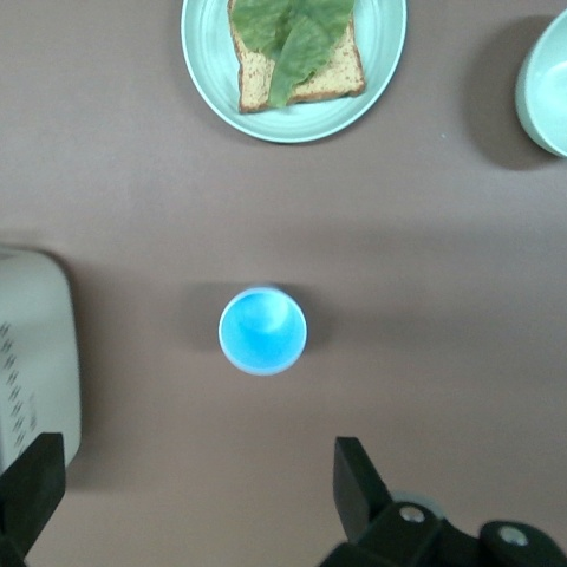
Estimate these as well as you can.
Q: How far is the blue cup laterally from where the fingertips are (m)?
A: 0.046m to the right.
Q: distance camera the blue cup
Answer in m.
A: 0.483m.
